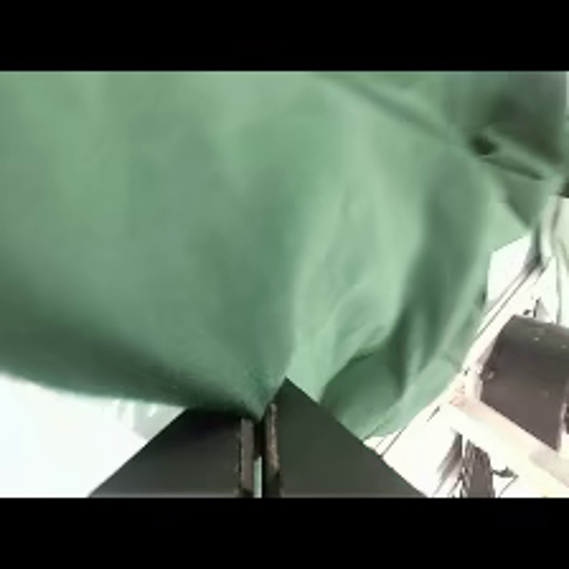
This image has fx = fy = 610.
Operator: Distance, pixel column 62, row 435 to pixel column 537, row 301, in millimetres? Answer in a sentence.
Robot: The vector from pixel column 62, row 435 to pixel column 537, row 301 has a length of 547 millimetres.
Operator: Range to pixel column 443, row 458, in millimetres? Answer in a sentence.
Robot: The camera is separated from pixel column 443, row 458 by 556 millimetres.
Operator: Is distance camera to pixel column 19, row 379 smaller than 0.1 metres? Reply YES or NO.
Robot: NO
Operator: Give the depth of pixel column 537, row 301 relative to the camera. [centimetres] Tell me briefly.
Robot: The depth of pixel column 537, row 301 is 63.8 centimetres.
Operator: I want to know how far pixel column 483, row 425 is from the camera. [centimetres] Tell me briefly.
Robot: Pixel column 483, row 425 sits 49.6 centimetres from the camera.
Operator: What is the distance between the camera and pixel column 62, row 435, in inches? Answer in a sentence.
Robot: The range from the camera to pixel column 62, row 435 is 9.0 inches.
